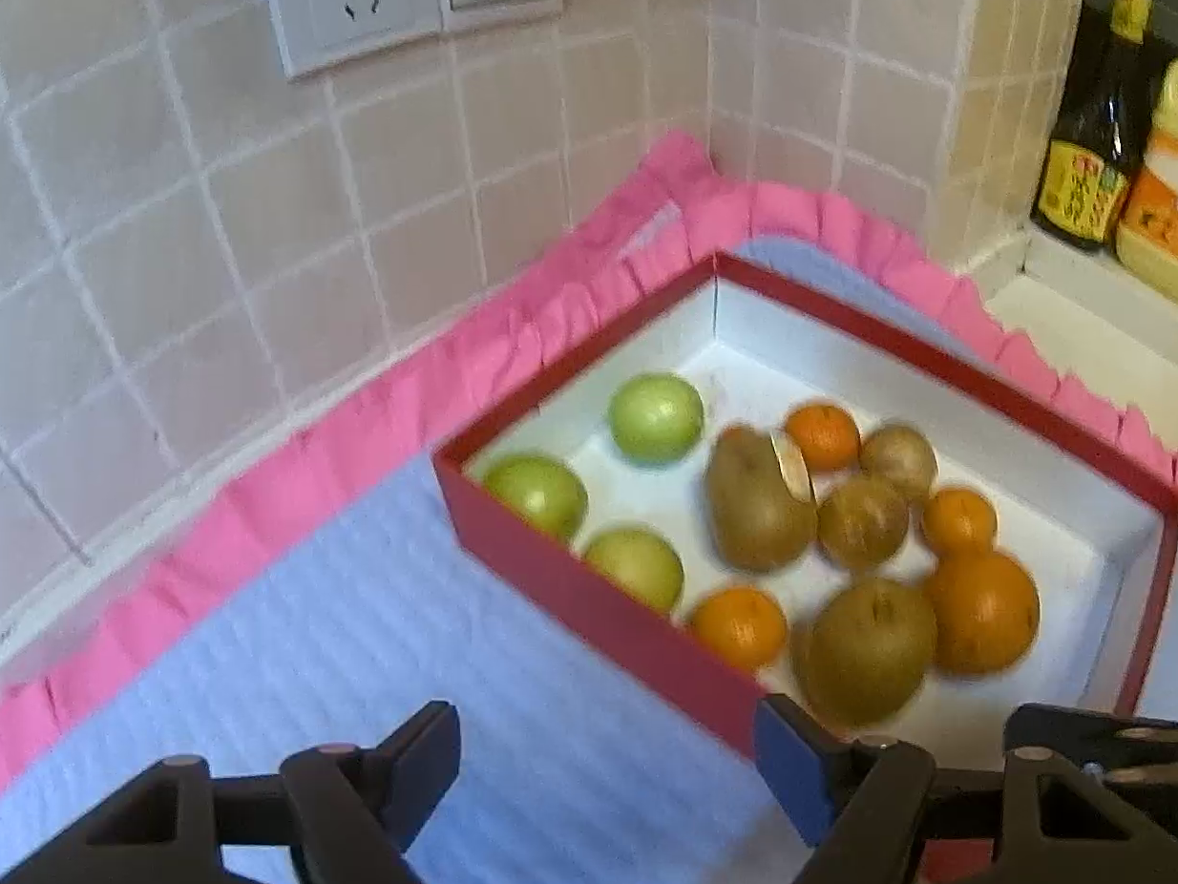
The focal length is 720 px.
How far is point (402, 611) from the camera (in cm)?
32.7
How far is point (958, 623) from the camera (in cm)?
26.8
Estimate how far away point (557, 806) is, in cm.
27.0
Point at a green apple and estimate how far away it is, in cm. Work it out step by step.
Pixel: (655, 413)
Edges: (609, 419), (704, 419)
Apparent size = 704 - 609 = 95 px
Physical size ≈ 4.8 cm
Depth = focal length · physical size / apparent size = 720 · 4.8 / 95 = 36.4 cm
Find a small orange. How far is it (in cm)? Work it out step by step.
Pixel: (740, 624)
Edges: (705, 598), (779, 651)
Apparent size = √((779 - 705)² + (651 - 598)²) = 91 px
Physical size ≈ 3.8 cm
Depth = focal length · physical size / apparent size = 720 · 3.8 / 91 = 30.1 cm
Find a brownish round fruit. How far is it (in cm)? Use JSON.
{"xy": [984, 599], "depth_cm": 26.5}
